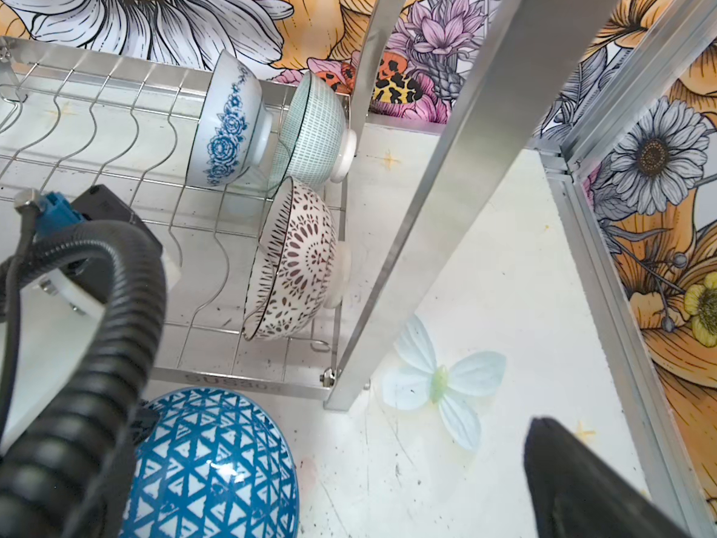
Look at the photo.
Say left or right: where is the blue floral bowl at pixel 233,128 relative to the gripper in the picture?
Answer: Left
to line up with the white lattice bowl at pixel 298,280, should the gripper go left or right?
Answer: Left
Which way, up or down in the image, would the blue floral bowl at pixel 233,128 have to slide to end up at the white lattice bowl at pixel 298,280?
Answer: Down
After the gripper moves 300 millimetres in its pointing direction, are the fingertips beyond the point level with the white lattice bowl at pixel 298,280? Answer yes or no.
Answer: Yes
